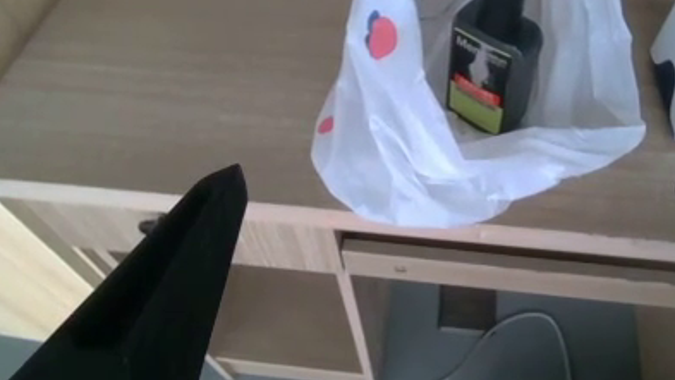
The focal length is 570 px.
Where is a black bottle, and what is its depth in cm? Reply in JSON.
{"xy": [497, 36], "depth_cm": 40.6}
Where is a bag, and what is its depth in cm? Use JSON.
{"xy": [416, 171], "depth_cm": 37.2}
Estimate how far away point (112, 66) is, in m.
0.53
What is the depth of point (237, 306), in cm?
103.6
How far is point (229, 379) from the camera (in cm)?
107.4
